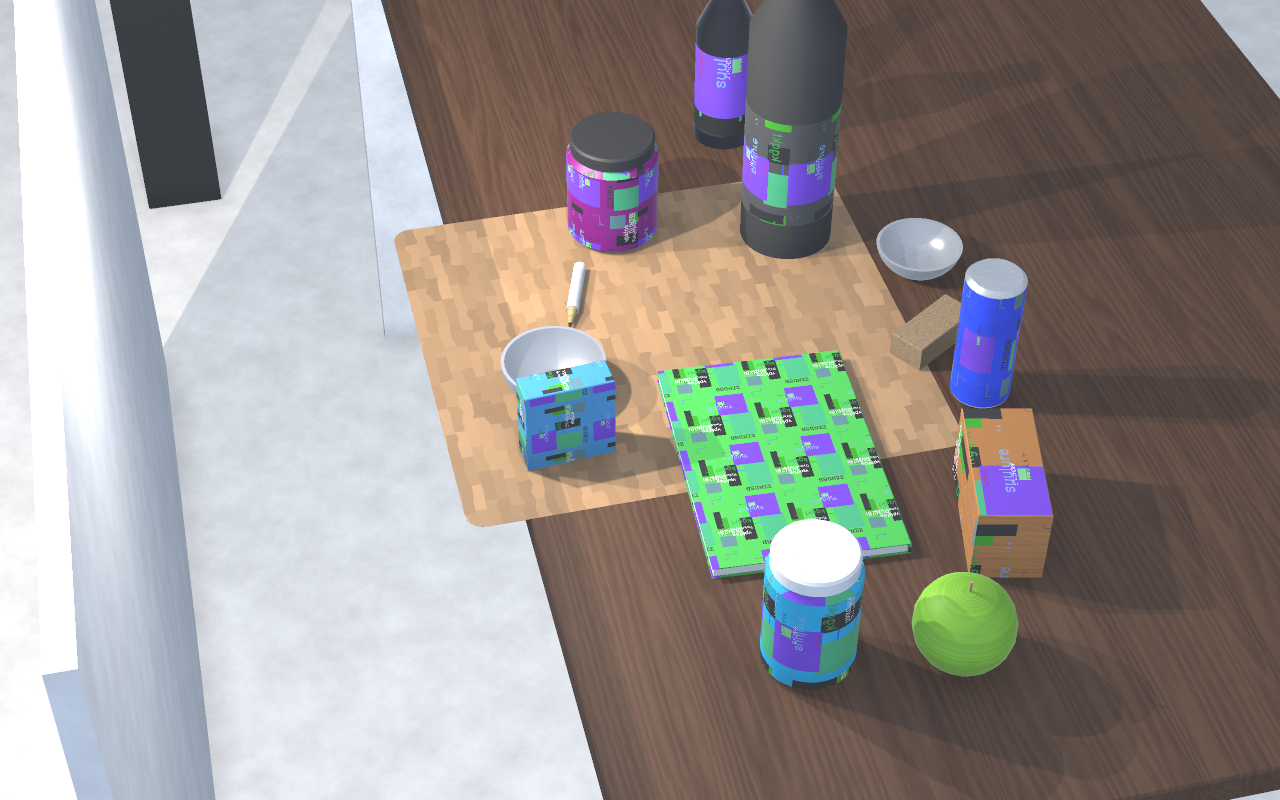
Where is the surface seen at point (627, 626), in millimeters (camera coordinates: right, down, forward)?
(-10, 180, 1687)

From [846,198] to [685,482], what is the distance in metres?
0.434

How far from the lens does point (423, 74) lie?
7.411 feet

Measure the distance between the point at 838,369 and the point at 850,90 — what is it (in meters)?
0.458

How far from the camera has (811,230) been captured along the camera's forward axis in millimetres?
2014

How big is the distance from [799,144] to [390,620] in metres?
1.048

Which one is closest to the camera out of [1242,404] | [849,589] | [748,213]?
[849,589]

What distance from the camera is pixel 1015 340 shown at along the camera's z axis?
1.832 m

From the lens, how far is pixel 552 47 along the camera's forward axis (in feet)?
7.540

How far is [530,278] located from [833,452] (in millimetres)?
366

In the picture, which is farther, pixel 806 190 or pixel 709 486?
pixel 806 190

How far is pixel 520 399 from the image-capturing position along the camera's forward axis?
5.841 feet

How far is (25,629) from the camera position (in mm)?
2710

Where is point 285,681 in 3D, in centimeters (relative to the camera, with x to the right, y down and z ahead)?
(-44.2, 35.1, 264.9)

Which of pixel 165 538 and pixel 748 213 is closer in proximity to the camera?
pixel 748 213

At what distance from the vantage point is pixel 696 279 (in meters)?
2.008

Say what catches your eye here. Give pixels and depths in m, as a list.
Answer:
- bowl [919, 248]: 2.036 m
- box [1002, 493]: 1.696 m

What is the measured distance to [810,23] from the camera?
186.8cm
